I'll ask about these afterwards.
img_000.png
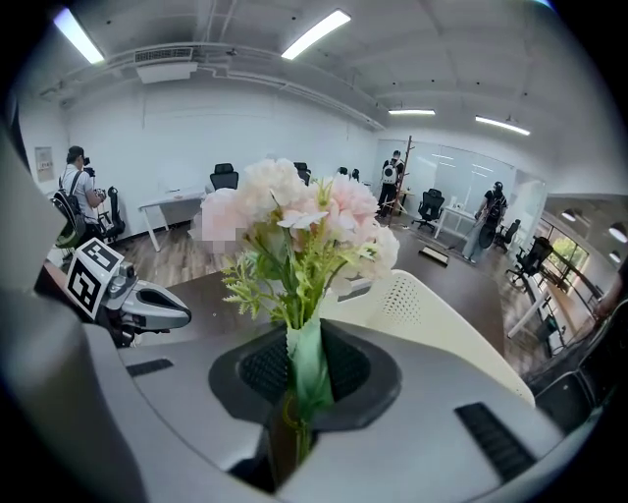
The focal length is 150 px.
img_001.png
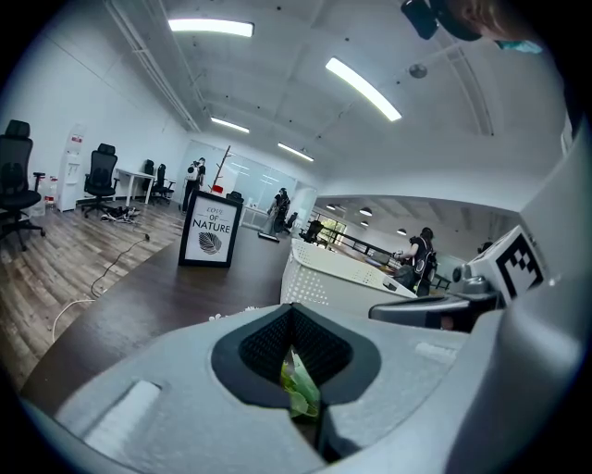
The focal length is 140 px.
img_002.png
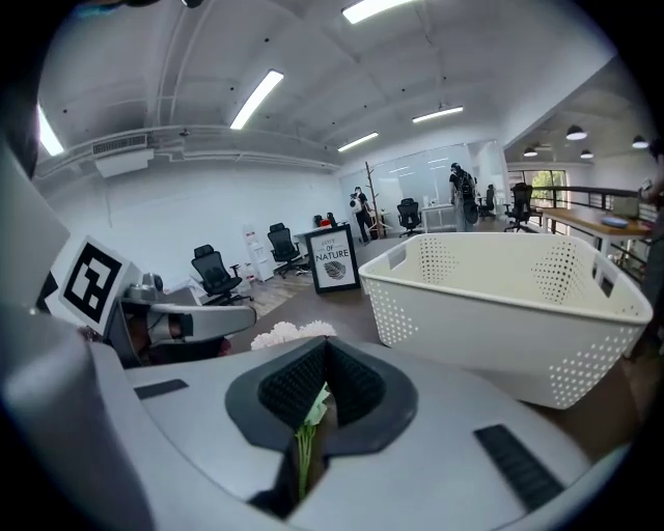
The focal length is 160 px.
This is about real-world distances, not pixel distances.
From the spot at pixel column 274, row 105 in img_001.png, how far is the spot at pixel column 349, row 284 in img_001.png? Straight line: 457.1 centimetres.
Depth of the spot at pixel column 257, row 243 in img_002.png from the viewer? Close to 335.7 centimetres.
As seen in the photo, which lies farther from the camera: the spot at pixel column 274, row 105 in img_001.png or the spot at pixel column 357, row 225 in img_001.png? The spot at pixel column 357, row 225 in img_001.png, it's more distant.
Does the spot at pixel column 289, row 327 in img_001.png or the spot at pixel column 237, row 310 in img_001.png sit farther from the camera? The spot at pixel column 237, row 310 in img_001.png is more distant.
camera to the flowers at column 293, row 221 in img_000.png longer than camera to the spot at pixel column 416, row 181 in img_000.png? no
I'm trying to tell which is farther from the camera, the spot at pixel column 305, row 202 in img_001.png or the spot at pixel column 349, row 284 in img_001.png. That would be the spot at pixel column 305, row 202 in img_001.png.
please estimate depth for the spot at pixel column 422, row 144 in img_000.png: That's 316.8 centimetres.
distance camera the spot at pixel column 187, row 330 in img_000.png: Approximately 26.0 centimetres.
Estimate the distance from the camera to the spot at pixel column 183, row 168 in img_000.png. 210.4 centimetres, roughly.
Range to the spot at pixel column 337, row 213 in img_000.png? Maybe 9.8 centimetres.
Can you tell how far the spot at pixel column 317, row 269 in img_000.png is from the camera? I'd say 9.8 centimetres.
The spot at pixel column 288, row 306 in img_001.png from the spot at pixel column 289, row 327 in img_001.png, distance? approx 1.6 centimetres
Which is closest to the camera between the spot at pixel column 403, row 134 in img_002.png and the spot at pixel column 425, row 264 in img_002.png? That would be the spot at pixel column 425, row 264 in img_002.png.
